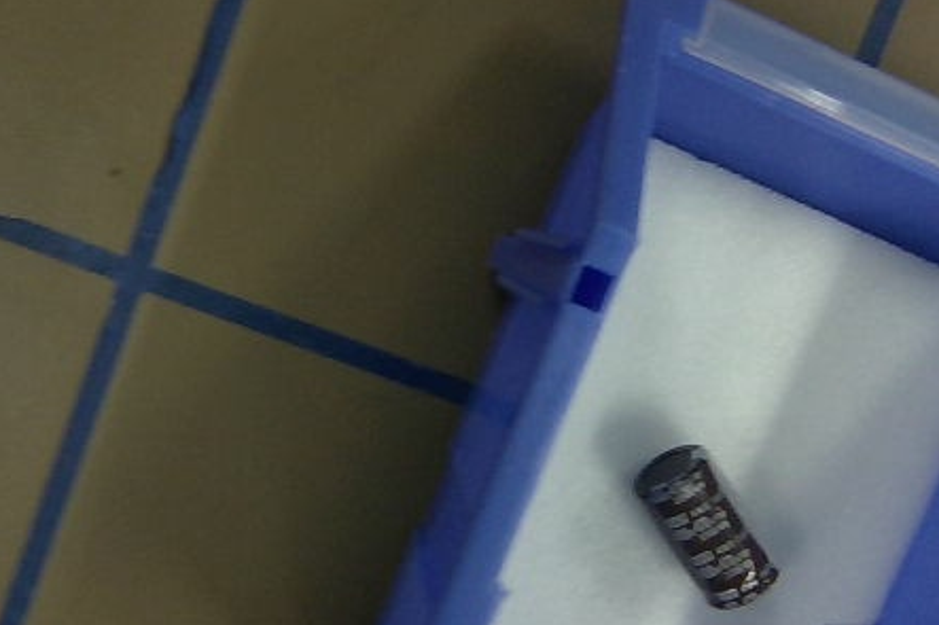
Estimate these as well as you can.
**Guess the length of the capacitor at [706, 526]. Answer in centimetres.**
Somewhere around 6.6 cm.

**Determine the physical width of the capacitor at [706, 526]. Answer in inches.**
My estimate is 1.1 in.

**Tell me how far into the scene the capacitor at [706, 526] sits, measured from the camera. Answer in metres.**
It's about 0.371 m away.

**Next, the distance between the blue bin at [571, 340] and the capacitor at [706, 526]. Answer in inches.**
Straight line: 6.0 in.

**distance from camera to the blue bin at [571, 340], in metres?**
About 0.257 m.

